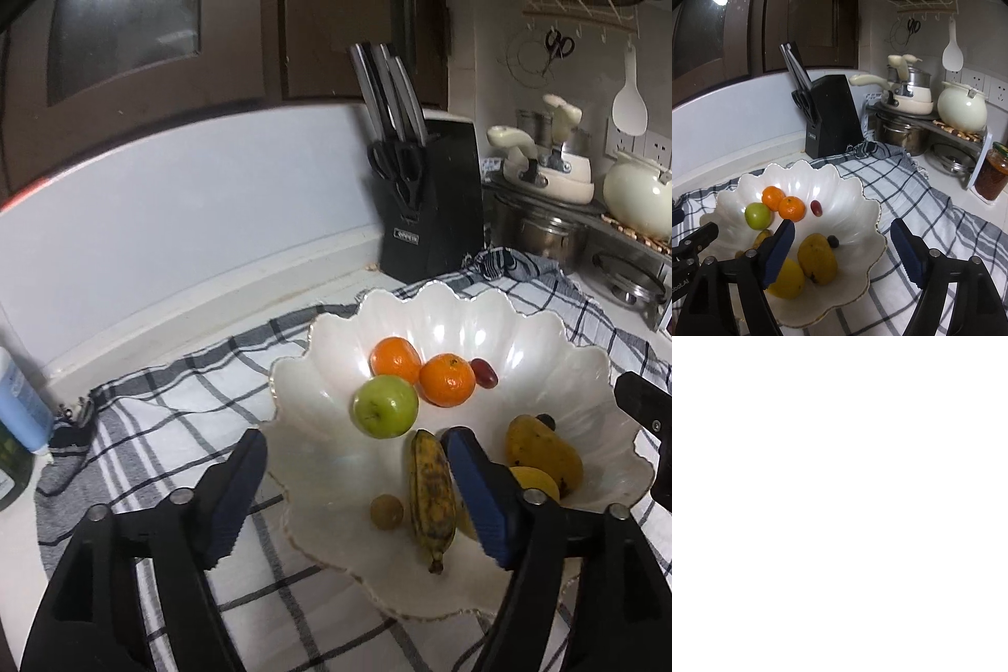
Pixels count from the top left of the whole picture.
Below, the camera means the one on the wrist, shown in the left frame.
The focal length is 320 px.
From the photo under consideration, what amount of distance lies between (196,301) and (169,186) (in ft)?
0.452

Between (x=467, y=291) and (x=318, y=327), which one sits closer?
(x=318, y=327)

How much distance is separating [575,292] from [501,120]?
38.8 cm

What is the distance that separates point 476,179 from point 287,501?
434 mm

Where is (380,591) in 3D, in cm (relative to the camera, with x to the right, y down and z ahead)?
(1.8, 11.6, 11.1)

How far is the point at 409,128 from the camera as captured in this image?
29.5 cm

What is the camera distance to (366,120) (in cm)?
36.4

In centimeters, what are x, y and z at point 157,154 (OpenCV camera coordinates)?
(-18.6, -18.7, 25.2)

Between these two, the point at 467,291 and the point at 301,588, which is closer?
the point at 301,588

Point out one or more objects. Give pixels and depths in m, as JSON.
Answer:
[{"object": "bowl", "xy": [543, 331], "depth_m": 0.255}]

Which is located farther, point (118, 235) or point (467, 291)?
point (467, 291)

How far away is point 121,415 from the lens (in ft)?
0.912

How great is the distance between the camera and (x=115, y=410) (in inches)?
11.09

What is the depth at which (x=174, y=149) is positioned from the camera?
0.259m

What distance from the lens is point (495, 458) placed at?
21.2 cm

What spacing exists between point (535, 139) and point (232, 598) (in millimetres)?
675

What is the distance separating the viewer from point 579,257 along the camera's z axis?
1.441 feet

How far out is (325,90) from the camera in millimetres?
365
